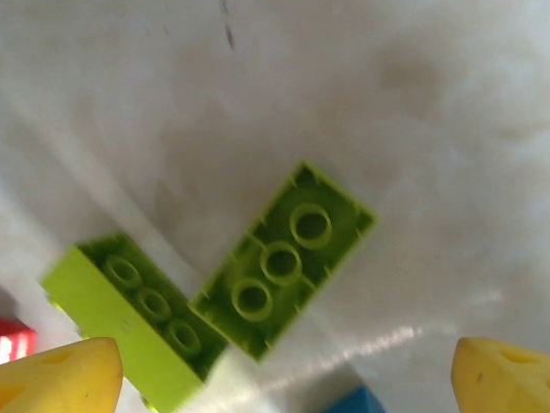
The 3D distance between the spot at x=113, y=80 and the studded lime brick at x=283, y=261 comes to 0.098 m.
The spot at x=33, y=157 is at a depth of 0.168 m.
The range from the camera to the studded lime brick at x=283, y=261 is 0.139 m.
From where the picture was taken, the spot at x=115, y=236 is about 0.158 m away.
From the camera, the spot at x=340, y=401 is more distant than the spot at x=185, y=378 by 0.022 m.
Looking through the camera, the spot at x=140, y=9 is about 0.157 m away.
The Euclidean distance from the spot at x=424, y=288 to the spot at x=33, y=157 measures 0.164 m.
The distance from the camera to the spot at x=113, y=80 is 0.160 m.
